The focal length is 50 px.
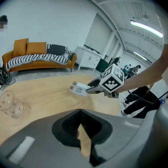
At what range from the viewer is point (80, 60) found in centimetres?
161.2

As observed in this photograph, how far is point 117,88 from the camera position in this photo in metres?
0.170

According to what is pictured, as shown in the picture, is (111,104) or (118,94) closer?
(118,94)

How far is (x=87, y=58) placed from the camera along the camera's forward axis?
5.397 ft

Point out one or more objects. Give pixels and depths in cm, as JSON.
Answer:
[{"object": "carton", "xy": [79, 88], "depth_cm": 29.1}]

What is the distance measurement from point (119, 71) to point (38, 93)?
40.3cm

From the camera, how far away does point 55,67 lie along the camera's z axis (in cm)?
103.1

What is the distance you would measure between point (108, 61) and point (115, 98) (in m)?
3.980

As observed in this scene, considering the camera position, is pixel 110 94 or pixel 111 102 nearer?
pixel 110 94

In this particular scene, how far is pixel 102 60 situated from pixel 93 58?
0.825 m

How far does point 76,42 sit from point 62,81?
1827 mm

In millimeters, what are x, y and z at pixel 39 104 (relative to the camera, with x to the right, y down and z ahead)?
(-208, 97, 174)

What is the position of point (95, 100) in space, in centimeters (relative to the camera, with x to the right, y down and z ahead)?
(8.5, 11.9, 33.7)

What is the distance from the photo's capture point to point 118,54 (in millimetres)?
3518

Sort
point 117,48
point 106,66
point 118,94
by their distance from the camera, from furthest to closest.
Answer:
point 117,48 → point 106,66 → point 118,94

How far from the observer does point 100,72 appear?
9.114ft

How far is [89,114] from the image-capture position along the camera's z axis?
0.263 ft

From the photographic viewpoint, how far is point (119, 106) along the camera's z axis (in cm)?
38.7
